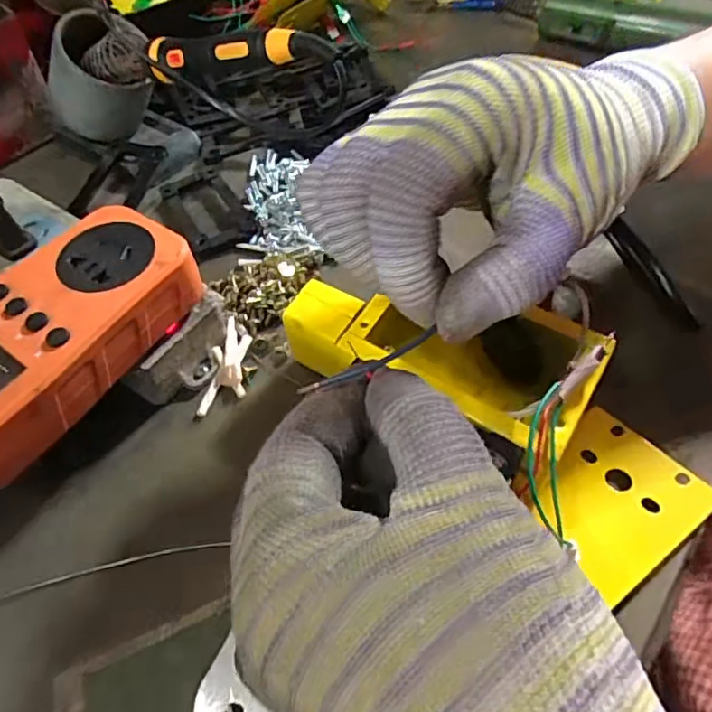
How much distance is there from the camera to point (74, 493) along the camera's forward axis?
0.240m

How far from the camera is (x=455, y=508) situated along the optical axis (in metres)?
0.132

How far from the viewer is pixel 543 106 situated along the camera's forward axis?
0.165 metres

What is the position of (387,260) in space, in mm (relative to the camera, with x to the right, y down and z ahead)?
(9, -29, 165)

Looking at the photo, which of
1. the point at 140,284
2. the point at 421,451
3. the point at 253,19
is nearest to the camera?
the point at 421,451

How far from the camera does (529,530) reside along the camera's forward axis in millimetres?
128

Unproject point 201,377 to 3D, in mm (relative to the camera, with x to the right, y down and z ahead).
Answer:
(-77, 10, 270)

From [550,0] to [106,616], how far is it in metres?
0.547

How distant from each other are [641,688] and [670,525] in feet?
0.432

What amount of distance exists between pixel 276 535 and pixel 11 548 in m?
0.161

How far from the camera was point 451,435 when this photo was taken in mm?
147

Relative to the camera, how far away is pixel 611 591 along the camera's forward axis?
21.4cm

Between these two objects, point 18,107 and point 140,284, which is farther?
point 18,107

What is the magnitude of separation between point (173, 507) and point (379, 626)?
148mm

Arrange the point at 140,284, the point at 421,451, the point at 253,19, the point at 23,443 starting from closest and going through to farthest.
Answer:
the point at 421,451
the point at 23,443
the point at 140,284
the point at 253,19

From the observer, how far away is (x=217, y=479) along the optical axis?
0.805 ft

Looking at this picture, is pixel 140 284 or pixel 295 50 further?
pixel 295 50

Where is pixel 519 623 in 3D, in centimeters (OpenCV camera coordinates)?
(3.2, 5.2, 11.4)

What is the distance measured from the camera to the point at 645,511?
232 millimetres

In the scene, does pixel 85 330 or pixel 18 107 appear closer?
pixel 85 330

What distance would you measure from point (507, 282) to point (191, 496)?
160mm

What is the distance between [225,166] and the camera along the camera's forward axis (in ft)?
1.251

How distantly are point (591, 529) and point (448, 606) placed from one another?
137 millimetres
